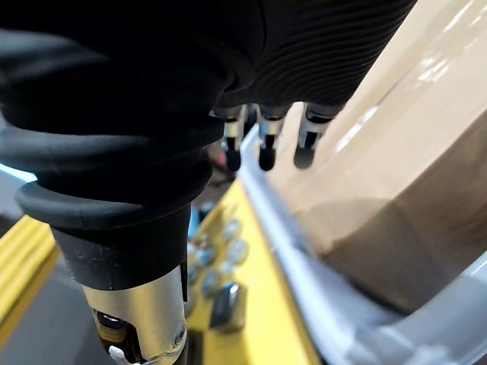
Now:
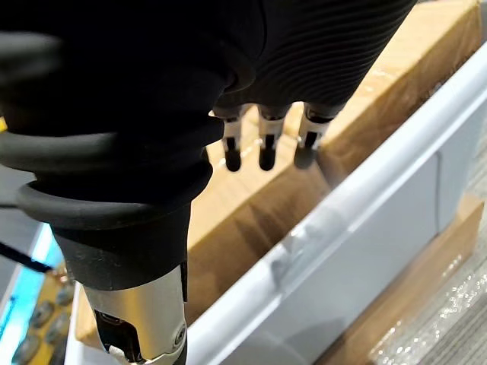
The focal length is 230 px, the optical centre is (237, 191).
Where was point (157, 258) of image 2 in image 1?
on the gripper
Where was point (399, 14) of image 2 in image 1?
on the gripper
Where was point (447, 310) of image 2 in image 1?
out of view
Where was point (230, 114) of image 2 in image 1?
on the gripper
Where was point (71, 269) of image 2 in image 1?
on the gripper
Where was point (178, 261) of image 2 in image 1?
on the gripper
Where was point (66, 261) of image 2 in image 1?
on the gripper
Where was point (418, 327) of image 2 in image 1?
out of view
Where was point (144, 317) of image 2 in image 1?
on the gripper
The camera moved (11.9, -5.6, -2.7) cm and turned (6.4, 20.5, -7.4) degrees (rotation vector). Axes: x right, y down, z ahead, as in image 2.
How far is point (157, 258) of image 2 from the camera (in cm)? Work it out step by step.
Same point in image 1: it moves with the camera, so can't triangulate
Estimated depth ≈ 6.6 cm
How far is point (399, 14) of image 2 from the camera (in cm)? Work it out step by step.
Same point in image 1: it moves with the camera, so can't triangulate
Estimated depth ≈ 6.1 cm
